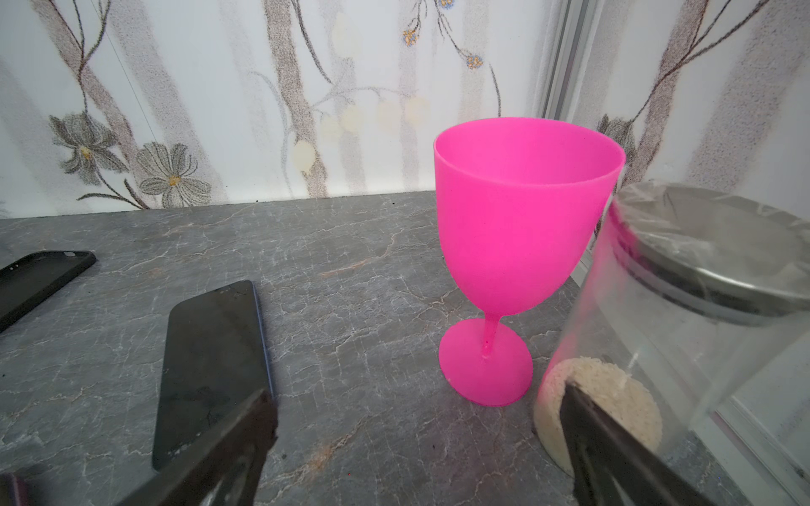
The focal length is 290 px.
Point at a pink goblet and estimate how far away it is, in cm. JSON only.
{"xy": [517, 228], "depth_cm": 11.6}
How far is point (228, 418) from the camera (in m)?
0.08
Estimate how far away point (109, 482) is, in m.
0.17
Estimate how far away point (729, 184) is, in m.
0.24
